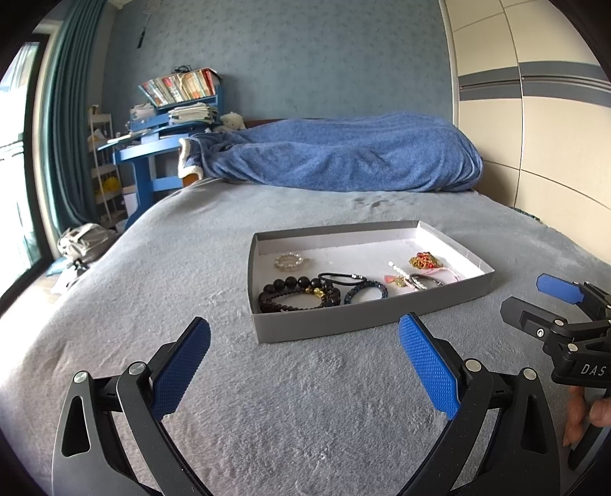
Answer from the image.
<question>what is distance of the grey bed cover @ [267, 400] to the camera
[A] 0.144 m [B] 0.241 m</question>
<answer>[A] 0.144 m</answer>
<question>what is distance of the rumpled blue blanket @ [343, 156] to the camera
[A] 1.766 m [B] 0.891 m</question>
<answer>[B] 0.891 m</answer>
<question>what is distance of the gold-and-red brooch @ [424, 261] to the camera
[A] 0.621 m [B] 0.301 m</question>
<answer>[B] 0.301 m</answer>
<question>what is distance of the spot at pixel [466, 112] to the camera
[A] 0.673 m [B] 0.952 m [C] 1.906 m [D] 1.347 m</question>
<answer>[D] 1.347 m</answer>
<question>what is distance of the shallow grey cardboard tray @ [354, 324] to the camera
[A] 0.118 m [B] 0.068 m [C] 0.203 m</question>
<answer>[C] 0.203 m</answer>
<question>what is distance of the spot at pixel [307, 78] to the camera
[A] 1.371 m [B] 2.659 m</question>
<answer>[A] 1.371 m</answer>
